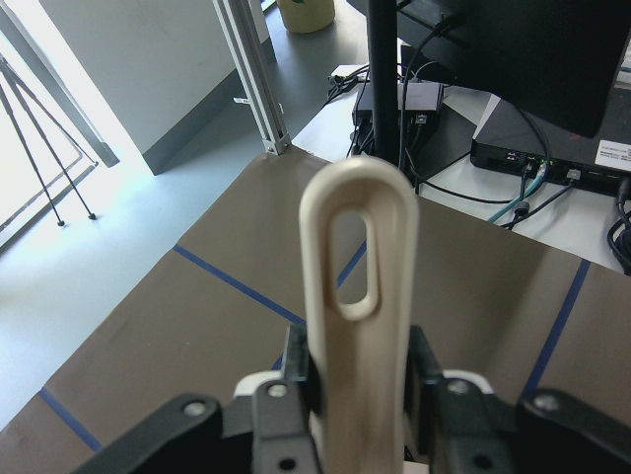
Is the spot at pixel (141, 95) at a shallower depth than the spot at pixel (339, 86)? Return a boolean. False
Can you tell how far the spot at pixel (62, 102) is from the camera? Around 172.9 centimetres
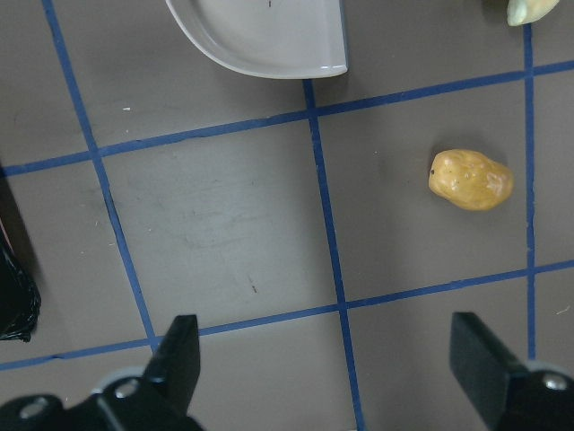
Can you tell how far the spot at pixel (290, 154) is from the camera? Around 46.3 centimetres
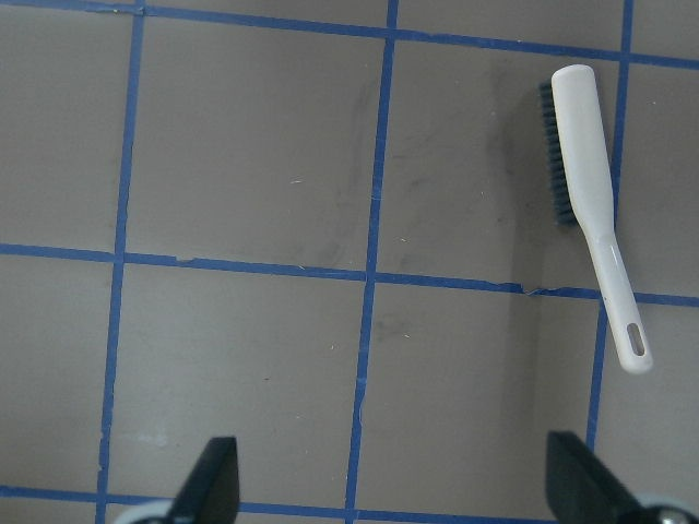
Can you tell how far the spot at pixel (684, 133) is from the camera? Around 50.5 centimetres
